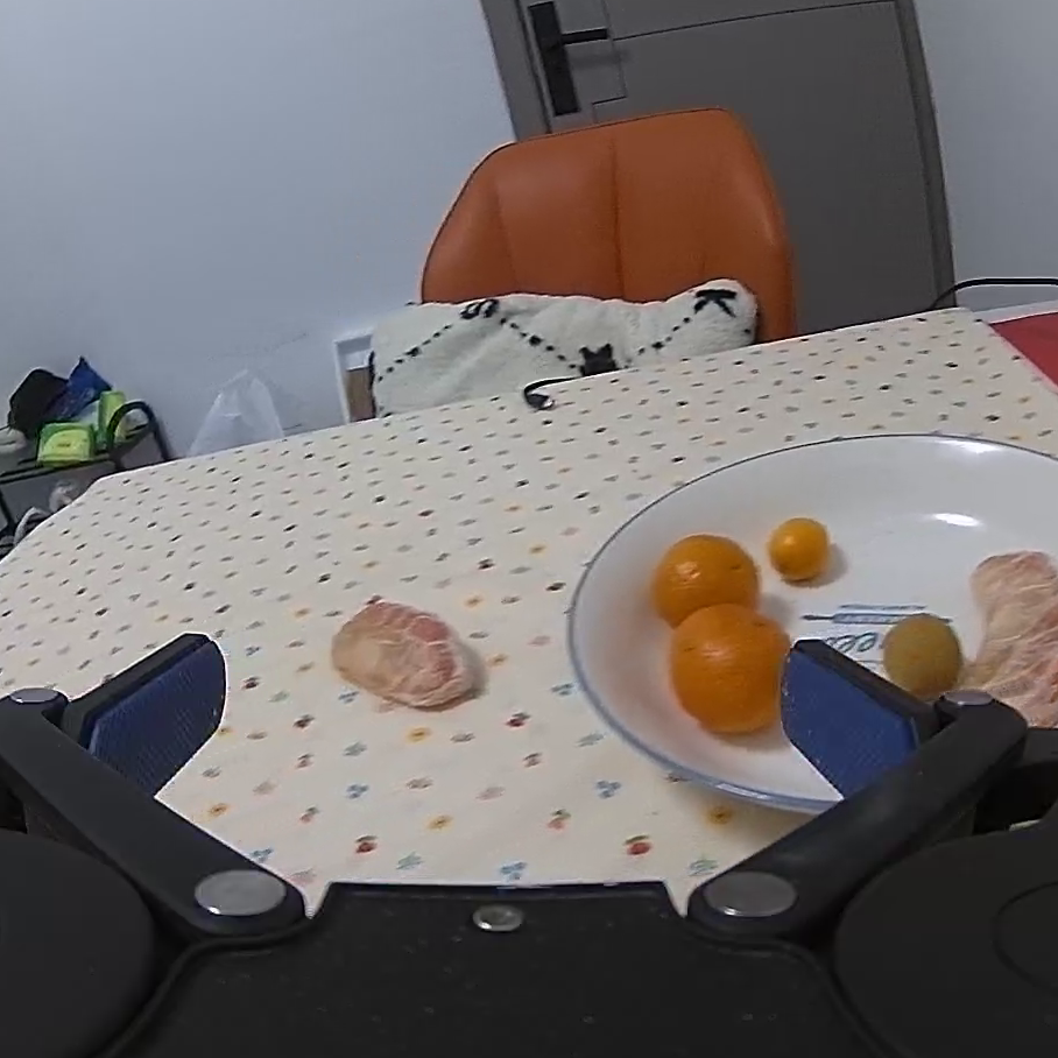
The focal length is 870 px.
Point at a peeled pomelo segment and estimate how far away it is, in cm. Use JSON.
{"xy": [399, 651], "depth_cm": 33.6}
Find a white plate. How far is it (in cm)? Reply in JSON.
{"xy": [916, 509], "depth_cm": 32.7}
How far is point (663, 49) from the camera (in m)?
1.62
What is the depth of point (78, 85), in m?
1.76
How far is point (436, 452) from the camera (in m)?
0.57
